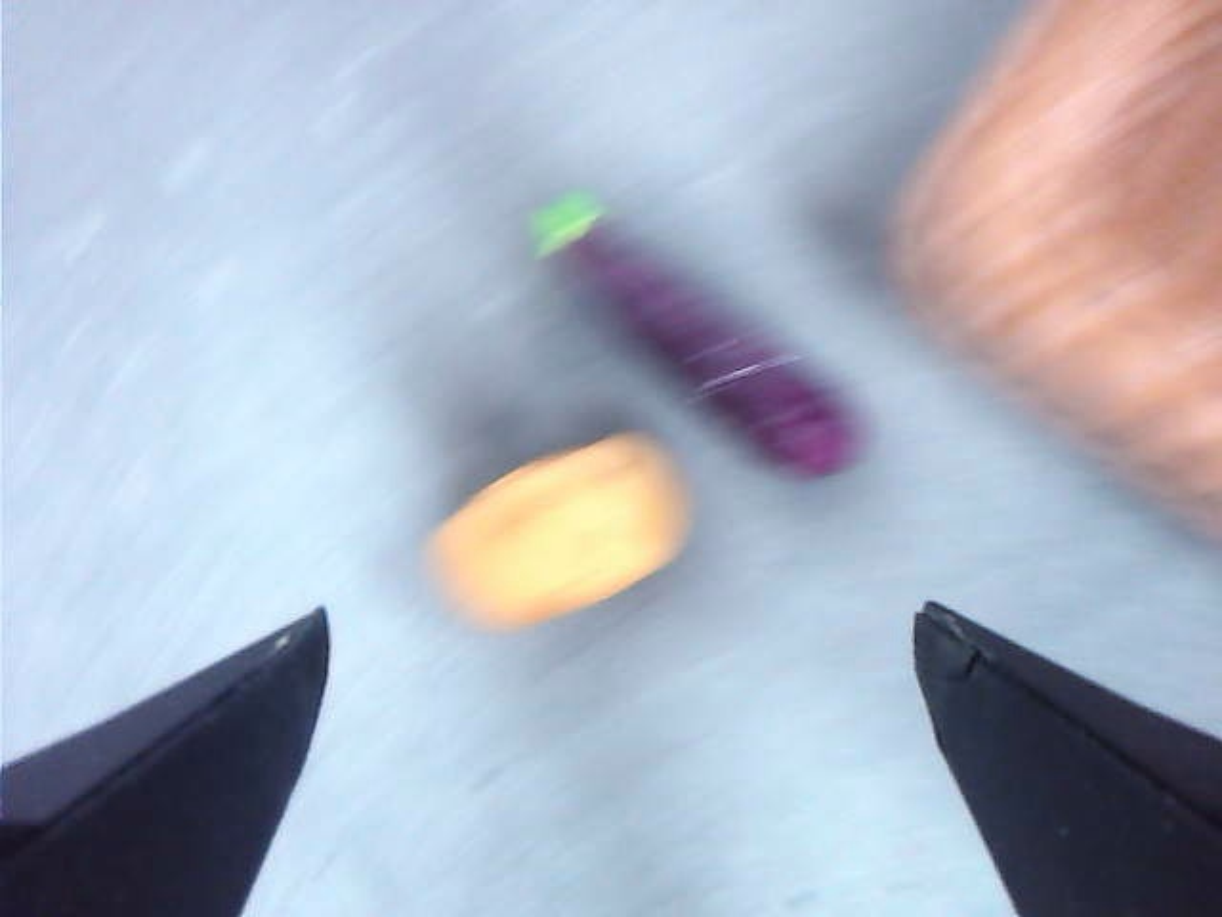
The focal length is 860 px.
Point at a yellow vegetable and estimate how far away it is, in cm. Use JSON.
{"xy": [575, 526], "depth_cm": 30.4}
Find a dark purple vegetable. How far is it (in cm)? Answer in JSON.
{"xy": [745, 377], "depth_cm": 32.3}
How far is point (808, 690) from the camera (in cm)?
32.8
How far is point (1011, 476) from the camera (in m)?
0.336
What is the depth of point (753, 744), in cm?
32.7
